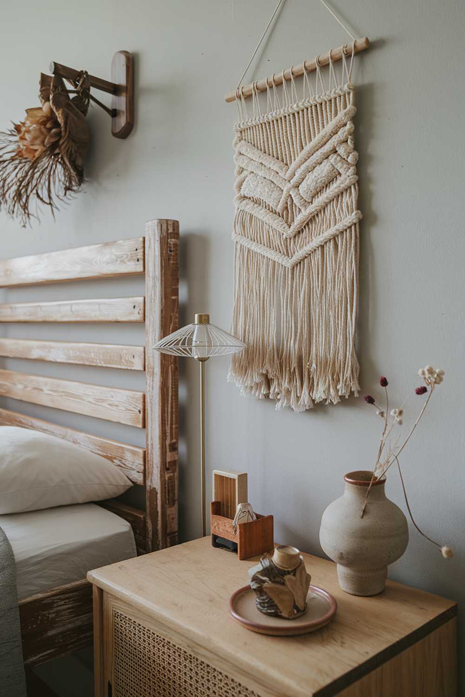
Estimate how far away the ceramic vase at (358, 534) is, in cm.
114.9
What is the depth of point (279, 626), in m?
1.089
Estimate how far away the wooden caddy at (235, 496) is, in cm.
149.0
